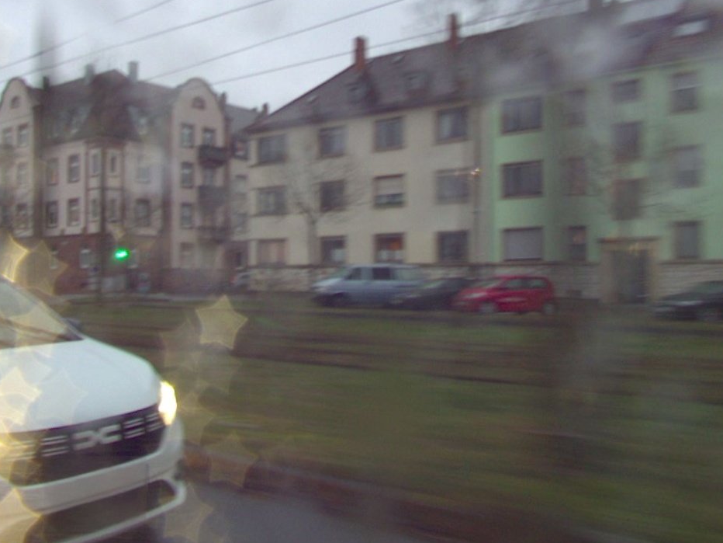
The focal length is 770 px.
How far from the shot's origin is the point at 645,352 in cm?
1349

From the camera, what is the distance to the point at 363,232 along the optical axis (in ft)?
144

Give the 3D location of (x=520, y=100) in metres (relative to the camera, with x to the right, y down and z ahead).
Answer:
(7.63, -8.17, 39.22)

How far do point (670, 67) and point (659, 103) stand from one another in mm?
1545

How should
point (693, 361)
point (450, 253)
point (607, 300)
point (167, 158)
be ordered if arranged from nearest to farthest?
1. point (693, 361)
2. point (607, 300)
3. point (450, 253)
4. point (167, 158)

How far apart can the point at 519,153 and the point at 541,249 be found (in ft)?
15.5

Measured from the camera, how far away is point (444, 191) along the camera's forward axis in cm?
4182

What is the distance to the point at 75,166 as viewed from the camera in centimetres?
5879

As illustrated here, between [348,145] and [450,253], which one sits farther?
[348,145]

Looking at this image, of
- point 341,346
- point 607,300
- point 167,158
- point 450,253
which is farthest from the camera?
point 167,158

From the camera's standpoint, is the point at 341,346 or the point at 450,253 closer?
the point at 341,346

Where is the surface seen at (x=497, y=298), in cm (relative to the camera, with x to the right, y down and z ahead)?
(467, 90, 2816)

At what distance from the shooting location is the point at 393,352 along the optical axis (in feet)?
41.2

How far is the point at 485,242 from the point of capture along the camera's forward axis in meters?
40.0

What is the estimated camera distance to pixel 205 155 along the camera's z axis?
212ft

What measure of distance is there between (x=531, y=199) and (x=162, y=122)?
1362 inches

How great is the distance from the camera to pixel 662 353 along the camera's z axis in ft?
43.5

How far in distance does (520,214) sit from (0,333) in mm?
35895

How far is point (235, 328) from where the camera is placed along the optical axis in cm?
1787

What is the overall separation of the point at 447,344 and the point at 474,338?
6.75 feet

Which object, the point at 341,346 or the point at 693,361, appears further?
the point at 341,346

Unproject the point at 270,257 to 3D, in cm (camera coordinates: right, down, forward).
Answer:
(-576, -86, 4805)

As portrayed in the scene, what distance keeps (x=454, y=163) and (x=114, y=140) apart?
29.2 meters
